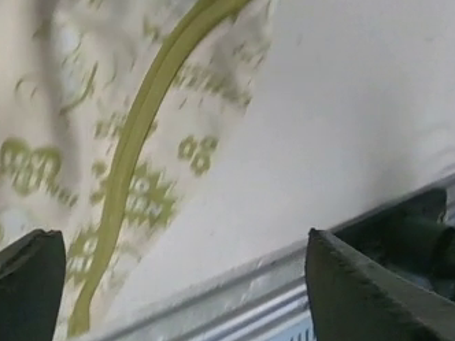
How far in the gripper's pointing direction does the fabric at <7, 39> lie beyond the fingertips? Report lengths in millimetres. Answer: 135 millimetres
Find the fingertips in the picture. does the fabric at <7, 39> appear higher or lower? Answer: higher
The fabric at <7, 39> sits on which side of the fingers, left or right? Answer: left
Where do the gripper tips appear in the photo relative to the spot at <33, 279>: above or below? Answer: above
